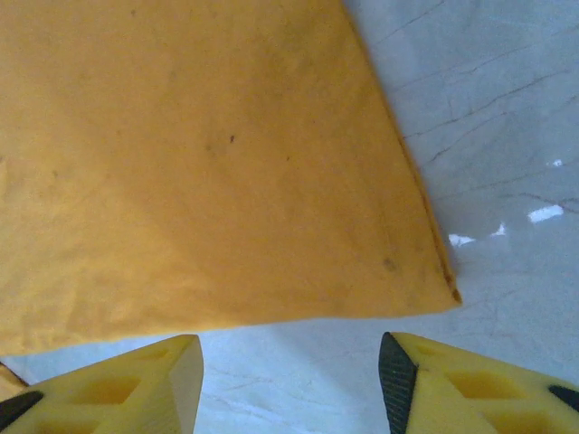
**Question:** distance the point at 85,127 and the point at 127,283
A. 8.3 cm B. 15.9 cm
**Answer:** A

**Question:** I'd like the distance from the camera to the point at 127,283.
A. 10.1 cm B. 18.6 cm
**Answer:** B

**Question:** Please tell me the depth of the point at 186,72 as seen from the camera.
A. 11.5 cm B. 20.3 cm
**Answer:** A

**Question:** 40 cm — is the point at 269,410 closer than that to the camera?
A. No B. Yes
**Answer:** B

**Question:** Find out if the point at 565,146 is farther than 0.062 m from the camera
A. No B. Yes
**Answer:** B

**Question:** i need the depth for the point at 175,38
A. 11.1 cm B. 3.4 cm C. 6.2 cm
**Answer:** A

